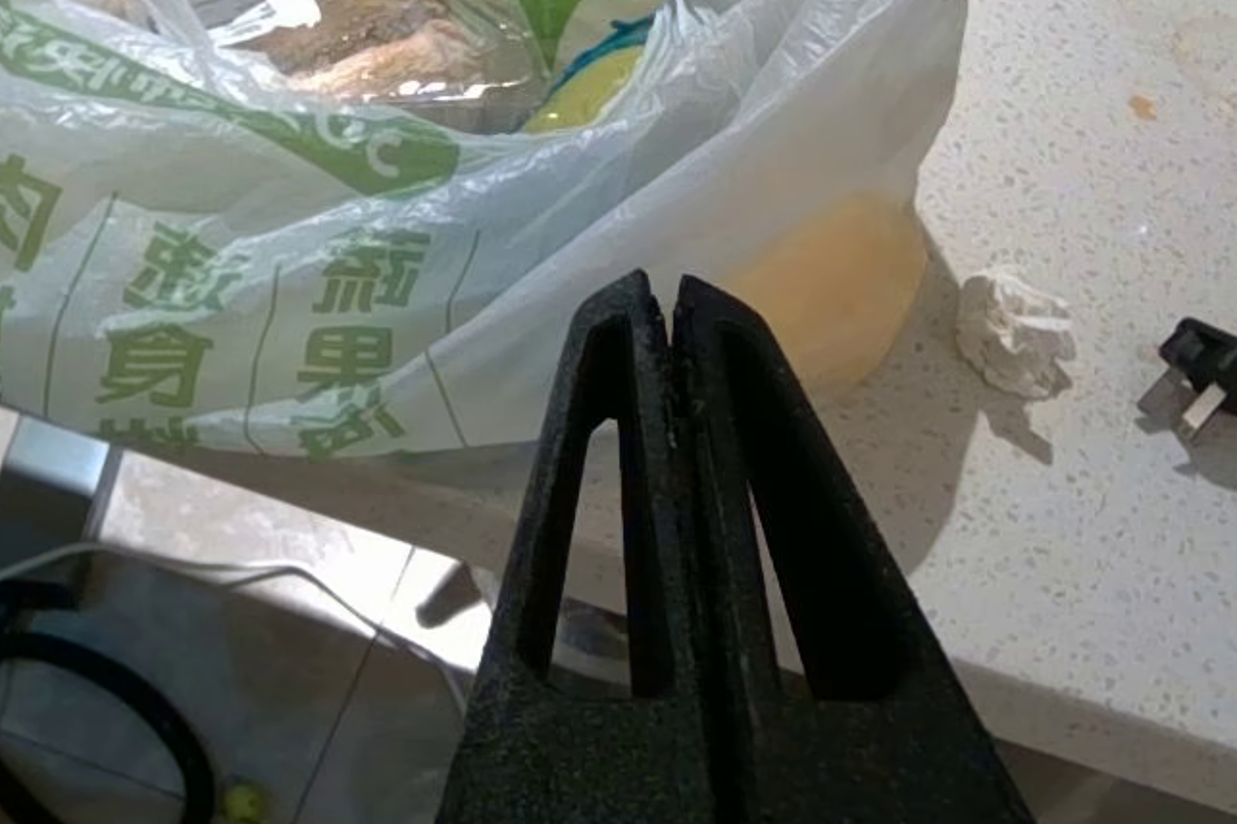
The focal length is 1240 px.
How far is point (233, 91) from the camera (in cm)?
33.0
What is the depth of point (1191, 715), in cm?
35.3
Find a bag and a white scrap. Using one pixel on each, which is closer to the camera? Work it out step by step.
Bag: at (210, 257), depth ≈ 31.6 cm
White scrap: at (1012, 320), depth ≈ 42.3 cm
Compare the depths: 31.6 < 42.3
Closer: bag
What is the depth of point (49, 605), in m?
1.232
